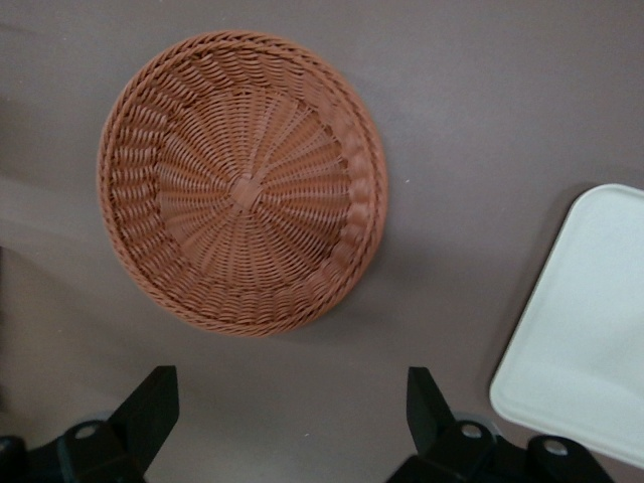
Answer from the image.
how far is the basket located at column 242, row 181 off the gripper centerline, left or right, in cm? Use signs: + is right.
-7.5
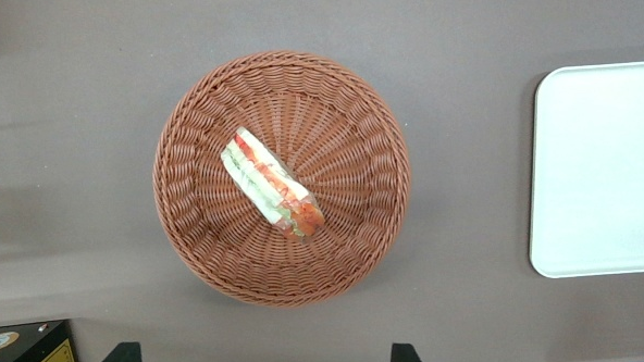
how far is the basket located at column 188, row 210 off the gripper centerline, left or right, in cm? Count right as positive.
-12.3
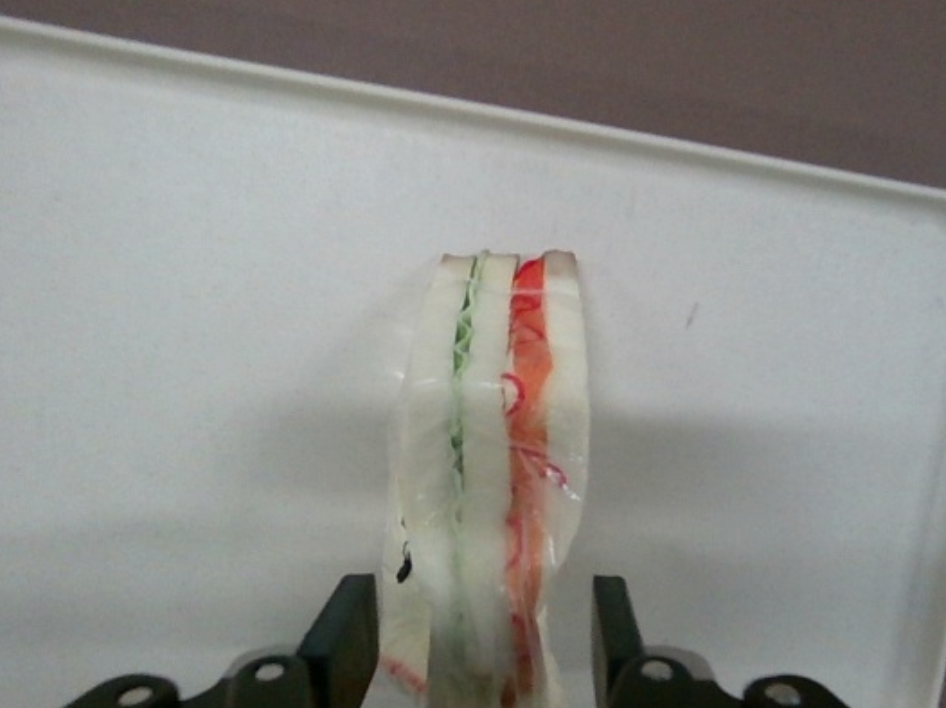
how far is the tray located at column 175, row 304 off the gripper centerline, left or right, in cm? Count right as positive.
-10.6
